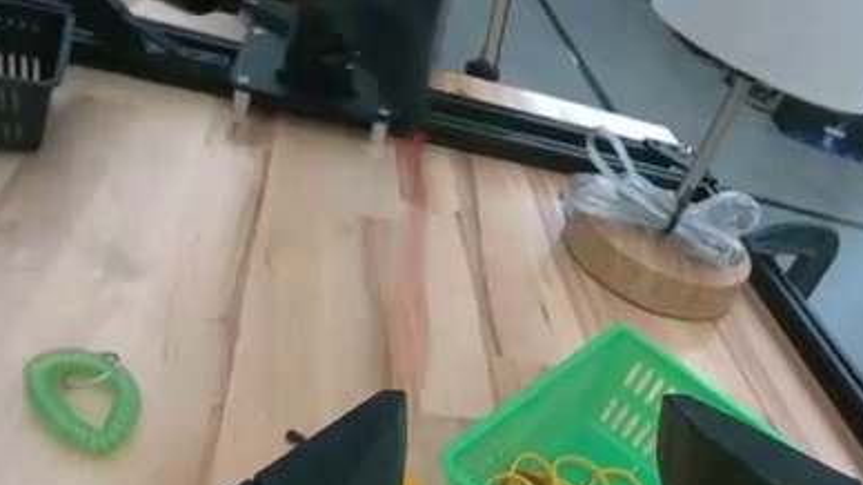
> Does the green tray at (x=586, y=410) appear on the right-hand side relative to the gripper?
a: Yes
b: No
a
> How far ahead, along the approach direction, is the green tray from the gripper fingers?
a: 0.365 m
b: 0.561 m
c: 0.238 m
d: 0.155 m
c
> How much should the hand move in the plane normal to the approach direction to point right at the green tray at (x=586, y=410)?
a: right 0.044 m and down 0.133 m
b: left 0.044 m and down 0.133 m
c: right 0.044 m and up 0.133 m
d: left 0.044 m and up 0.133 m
a
